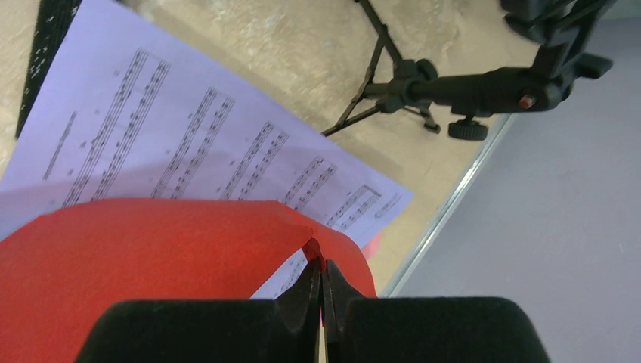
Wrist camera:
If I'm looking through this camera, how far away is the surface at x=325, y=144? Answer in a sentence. Its depth is about 28.1 centimetres.
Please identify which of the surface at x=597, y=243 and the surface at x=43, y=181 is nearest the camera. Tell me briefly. Should be the surface at x=43, y=181.
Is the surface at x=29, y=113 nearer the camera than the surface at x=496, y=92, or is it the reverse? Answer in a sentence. The surface at x=496, y=92 sits closer.
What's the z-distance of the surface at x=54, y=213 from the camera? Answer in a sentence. The surface at x=54, y=213 sits about 23.1 centimetres away.
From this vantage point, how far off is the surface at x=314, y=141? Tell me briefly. Around 28.1 centimetres.
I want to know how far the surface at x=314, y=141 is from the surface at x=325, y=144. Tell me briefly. Best guess: 0.9 centimetres.
